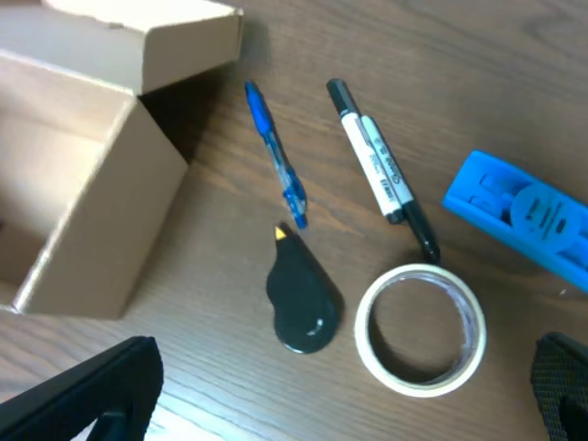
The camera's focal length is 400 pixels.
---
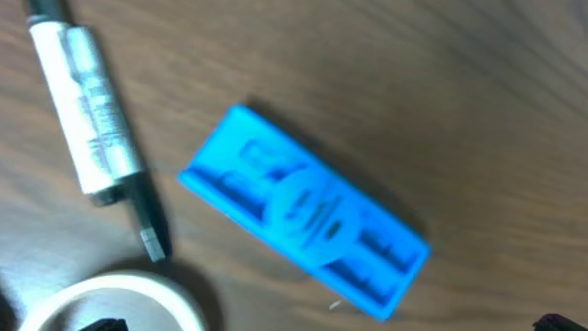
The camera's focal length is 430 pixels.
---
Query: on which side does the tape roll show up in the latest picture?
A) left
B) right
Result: A) left
